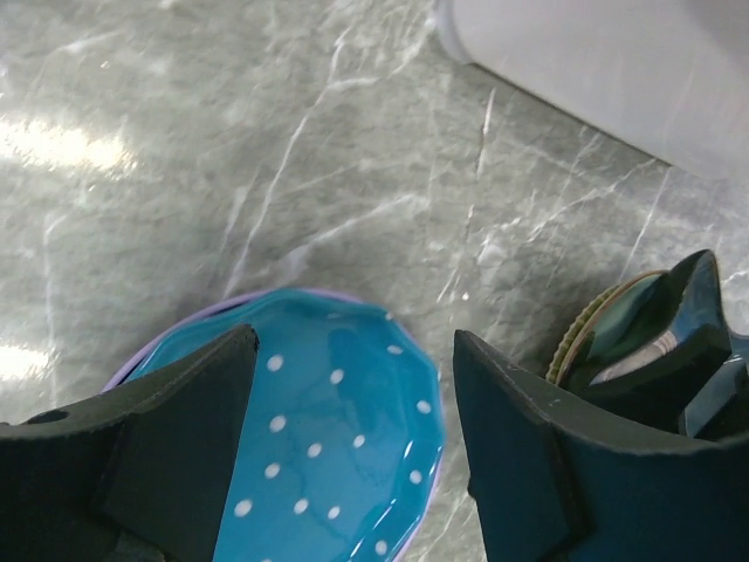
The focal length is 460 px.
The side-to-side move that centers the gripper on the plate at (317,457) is 24 mm left.
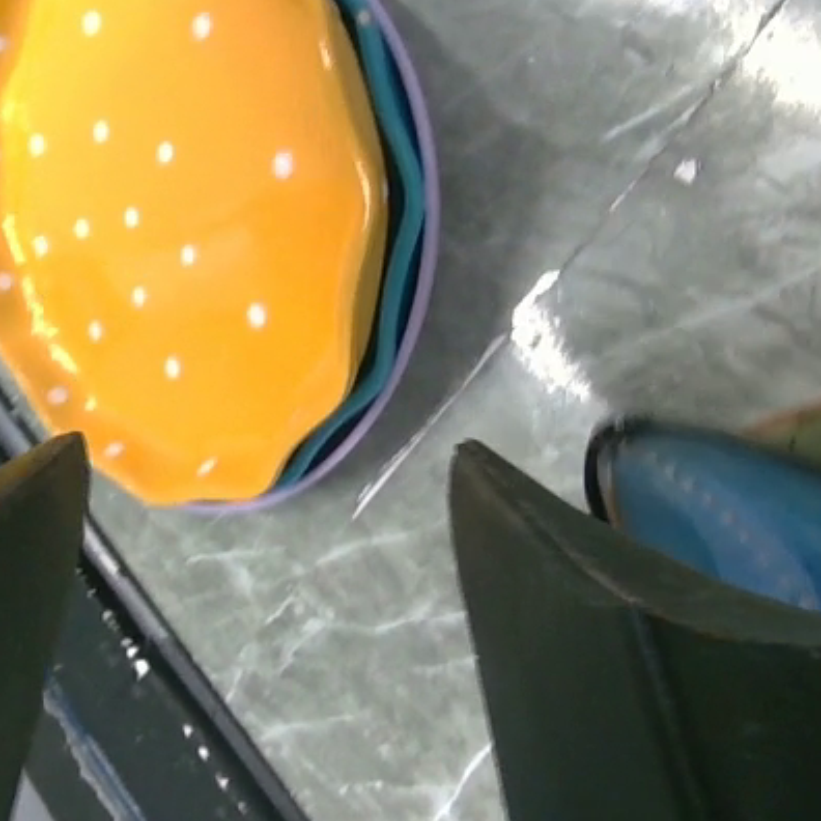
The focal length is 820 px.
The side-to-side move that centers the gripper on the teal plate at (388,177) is 30 mm right.
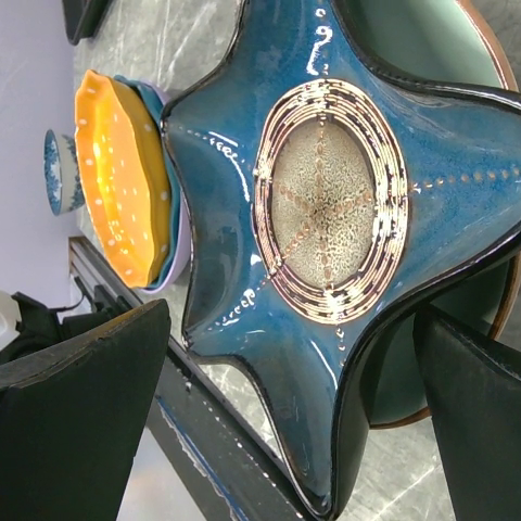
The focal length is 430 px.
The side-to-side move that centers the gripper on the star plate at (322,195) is 13 mm right.
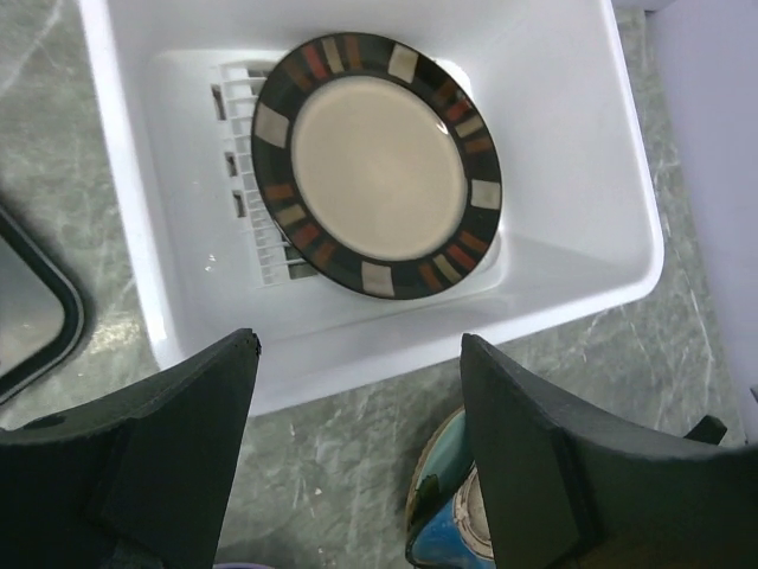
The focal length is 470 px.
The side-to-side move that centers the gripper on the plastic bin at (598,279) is 173 mm right.
